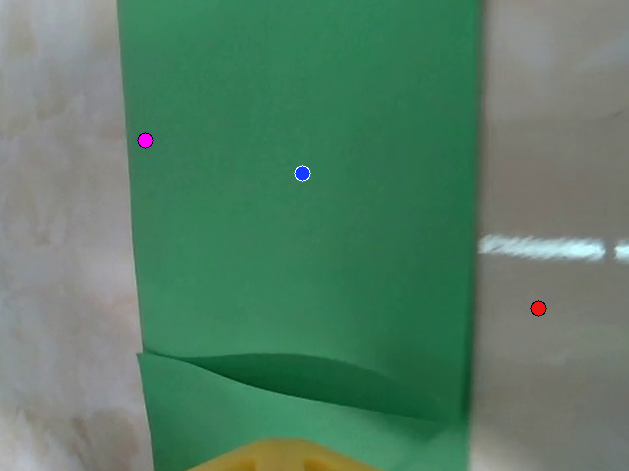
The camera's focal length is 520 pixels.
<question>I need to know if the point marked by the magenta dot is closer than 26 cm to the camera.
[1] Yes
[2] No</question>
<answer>1</answer>
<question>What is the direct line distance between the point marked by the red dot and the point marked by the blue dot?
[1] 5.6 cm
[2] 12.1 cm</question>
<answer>1</answer>
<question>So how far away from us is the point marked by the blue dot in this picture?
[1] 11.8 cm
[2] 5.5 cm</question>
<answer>1</answer>
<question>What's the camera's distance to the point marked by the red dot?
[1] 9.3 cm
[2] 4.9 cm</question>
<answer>1</answer>
